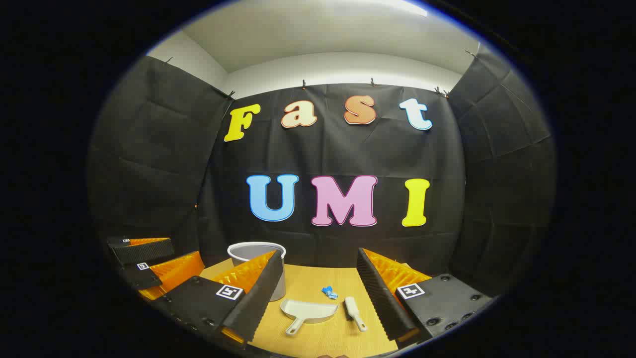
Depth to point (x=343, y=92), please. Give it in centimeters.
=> 96.8 cm from the camera.
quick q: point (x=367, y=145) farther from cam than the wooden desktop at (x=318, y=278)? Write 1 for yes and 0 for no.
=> 1
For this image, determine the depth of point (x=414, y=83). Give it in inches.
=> Close to 37.6 in.
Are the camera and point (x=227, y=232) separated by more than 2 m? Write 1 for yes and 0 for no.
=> 0
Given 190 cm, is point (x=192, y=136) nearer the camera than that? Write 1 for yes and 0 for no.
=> 1
